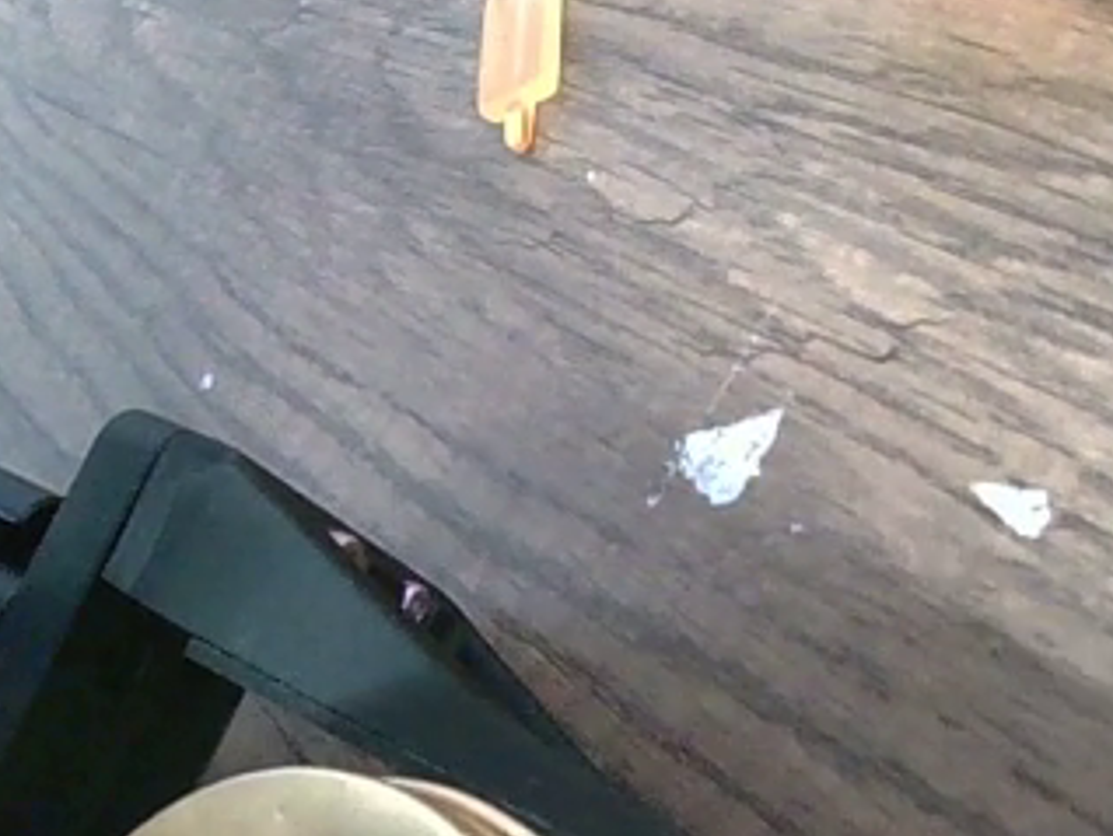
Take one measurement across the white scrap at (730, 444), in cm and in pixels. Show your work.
True span ≈ 1.3 cm
Edge pixels: (695, 485), (755, 417)
Apparent span = √((755 − 695)² + (485 − 417)²) = 91 px
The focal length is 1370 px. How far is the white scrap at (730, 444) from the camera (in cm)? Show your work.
Distance = focal length × true span ÷ apparent span = 1370 × 1.3 ÷ 91 = 19.6 cm
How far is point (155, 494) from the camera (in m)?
0.15
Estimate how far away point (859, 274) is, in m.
0.18
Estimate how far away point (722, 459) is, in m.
0.19
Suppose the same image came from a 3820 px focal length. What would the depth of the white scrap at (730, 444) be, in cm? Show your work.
Distance = focal length × true span ÷ apparent span = 3820 × 1.3 ÷ 91 = 54.6 cm
